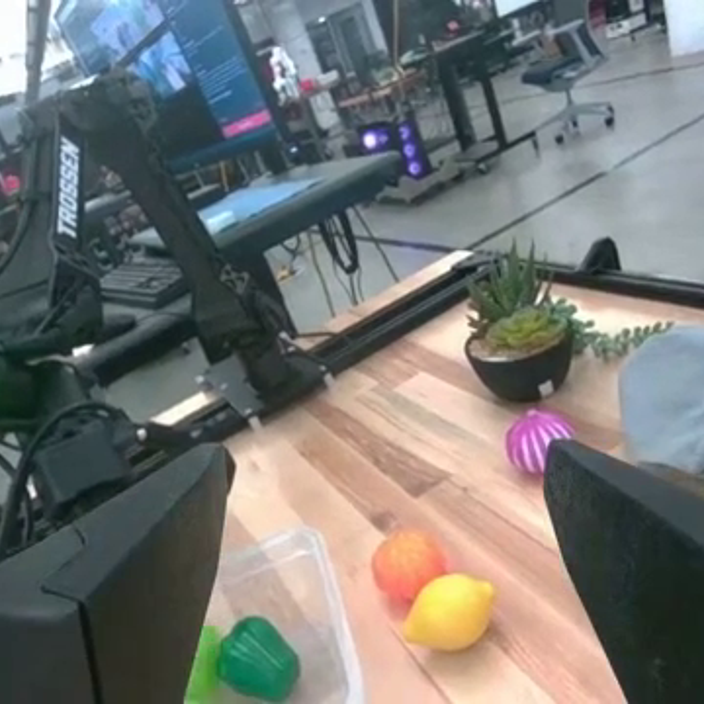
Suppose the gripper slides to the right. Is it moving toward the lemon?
Yes.
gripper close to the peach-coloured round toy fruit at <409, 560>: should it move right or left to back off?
left
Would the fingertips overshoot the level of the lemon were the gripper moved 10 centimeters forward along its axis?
No.
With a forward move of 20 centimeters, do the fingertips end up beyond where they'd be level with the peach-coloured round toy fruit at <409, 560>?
No.
